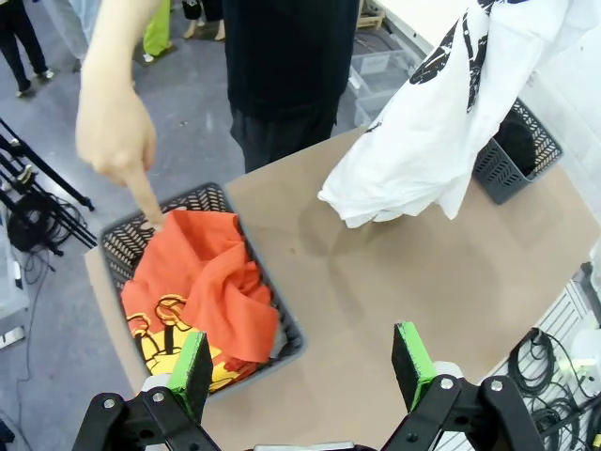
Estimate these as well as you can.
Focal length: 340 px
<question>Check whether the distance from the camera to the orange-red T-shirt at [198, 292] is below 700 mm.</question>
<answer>Yes</answer>
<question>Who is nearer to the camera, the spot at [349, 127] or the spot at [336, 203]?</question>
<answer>The spot at [336, 203]</answer>
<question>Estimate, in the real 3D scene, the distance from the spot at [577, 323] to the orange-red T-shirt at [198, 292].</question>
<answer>1037 mm</answer>
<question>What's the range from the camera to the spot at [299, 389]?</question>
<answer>520 mm</answer>
